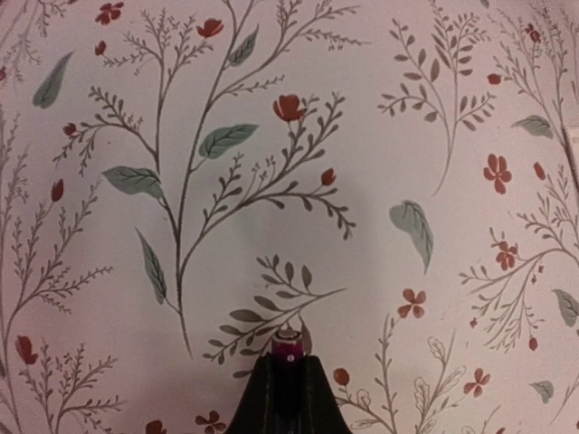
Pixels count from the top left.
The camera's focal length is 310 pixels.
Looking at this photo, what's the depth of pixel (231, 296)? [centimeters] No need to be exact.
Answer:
11
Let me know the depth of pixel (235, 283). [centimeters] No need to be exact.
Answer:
11
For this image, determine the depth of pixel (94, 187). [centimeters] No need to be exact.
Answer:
11
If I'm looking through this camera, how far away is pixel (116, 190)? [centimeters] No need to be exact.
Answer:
11
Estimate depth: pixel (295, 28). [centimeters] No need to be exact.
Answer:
12
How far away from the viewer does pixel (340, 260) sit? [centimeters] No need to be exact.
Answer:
11
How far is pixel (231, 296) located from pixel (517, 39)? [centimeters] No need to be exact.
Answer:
20
